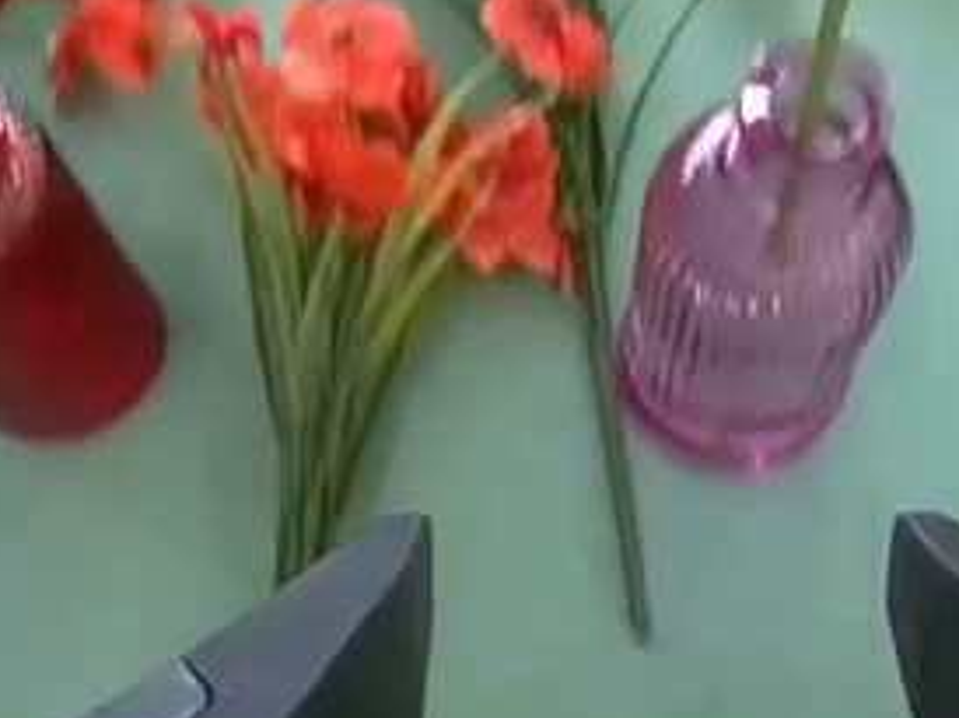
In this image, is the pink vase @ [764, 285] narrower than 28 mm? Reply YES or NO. NO.
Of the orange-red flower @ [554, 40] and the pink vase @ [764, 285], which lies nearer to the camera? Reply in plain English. The pink vase is the nearer one.
